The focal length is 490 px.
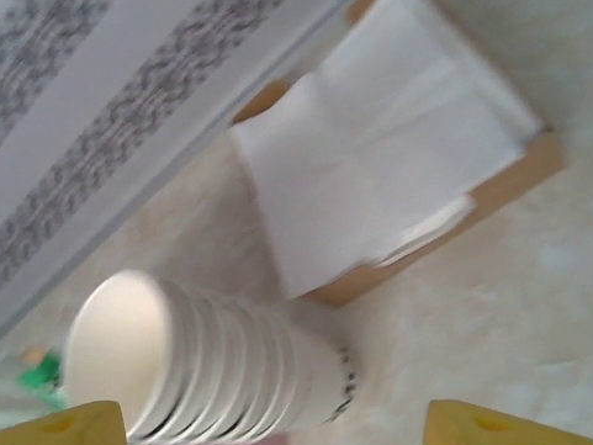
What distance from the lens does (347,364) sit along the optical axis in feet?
1.204

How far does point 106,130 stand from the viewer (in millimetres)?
575

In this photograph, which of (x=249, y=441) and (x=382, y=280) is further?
(x=382, y=280)

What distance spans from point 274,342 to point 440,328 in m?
0.139

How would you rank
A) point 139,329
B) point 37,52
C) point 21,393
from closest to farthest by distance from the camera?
point 139,329 → point 21,393 → point 37,52

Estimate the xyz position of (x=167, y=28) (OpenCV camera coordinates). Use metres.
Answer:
(-0.135, -0.201, 0.504)

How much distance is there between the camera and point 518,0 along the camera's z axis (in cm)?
40.4

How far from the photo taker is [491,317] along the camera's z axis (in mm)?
341

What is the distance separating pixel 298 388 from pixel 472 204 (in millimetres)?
171

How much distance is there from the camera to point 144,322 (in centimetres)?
24.1

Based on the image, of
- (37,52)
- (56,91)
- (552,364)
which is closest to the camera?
(552,364)

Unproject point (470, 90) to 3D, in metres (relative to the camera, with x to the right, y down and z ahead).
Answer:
(0.123, -0.094, 0.354)

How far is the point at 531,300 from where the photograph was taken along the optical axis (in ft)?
1.080

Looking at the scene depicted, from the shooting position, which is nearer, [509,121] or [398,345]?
[509,121]

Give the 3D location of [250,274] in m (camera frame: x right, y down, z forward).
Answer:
(-0.046, 0.052, 0.483)

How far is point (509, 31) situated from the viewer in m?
0.401

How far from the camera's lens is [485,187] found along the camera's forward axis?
0.328 m

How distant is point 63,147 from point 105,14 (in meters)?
0.179

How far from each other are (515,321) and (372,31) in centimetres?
26.3

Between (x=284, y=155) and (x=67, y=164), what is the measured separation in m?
0.317

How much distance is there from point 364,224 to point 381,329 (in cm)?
8.5

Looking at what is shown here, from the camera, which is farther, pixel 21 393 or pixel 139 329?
pixel 21 393

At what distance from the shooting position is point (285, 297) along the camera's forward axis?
450 millimetres
